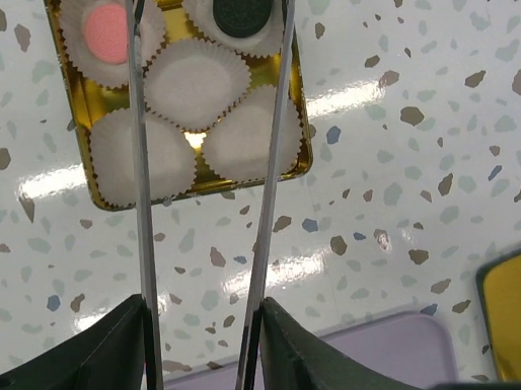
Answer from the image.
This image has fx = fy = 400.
If a robot told to pick up whichever of the black round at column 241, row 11 or the pink cookie is on the right grabbed the wrong one, which did it grab? Answer: the pink cookie
Printing this photo line by line beginning at the top, would the white paper cup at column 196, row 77 start printing later than the black round? Answer: yes
Suppose the picture is mirrored top-to-bottom. Is the black round then to the right or left of the pink cookie? Answer: right
If you scatter-plot the objects' pixel coordinates on matplotlib's default y-up axes without inverting them, which of the black round or the white paper cup is plotted higher? Answer: the white paper cup
